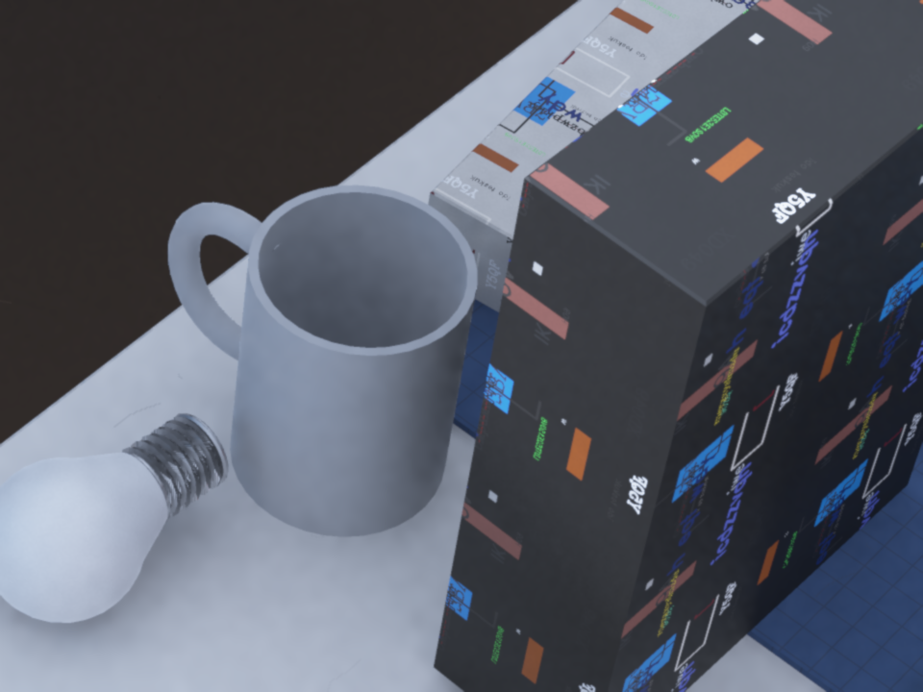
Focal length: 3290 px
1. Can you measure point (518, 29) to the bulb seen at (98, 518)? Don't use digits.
eighty-nine centimetres
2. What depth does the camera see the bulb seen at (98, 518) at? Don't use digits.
ninety-seven centimetres
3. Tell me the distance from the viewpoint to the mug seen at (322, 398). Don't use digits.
ninety-eight centimetres
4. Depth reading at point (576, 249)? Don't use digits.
eighty-four centimetres
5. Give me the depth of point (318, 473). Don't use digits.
one hundred one centimetres
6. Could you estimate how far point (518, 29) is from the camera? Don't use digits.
one hundred eighty-two centimetres
